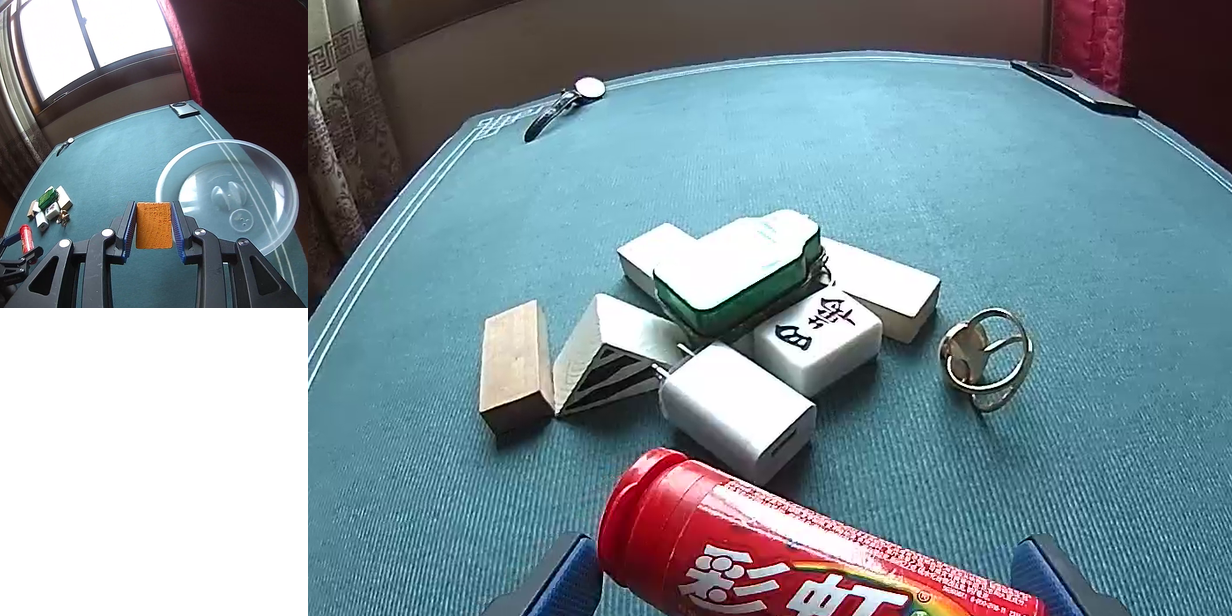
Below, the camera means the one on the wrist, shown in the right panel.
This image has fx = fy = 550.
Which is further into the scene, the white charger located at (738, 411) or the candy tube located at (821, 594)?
The white charger.
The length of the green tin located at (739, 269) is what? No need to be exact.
~7 cm.
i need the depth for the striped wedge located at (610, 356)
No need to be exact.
~18 cm.
